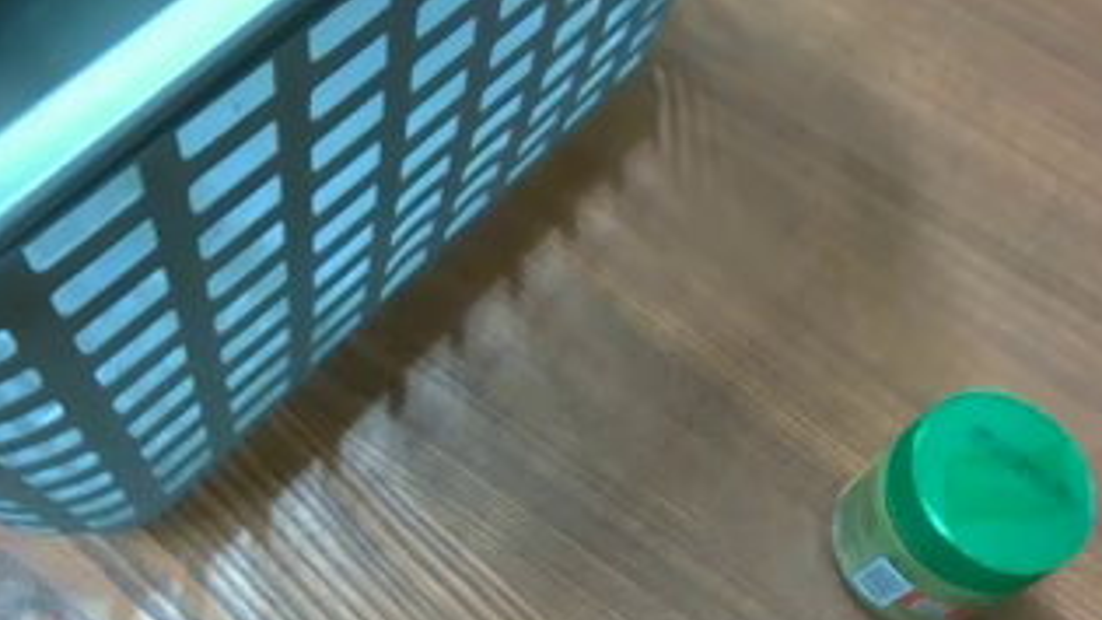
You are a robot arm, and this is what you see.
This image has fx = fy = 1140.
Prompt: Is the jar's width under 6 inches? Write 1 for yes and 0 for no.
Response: 1

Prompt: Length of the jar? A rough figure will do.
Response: 4 inches

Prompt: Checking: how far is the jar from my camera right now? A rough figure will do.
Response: 15 inches

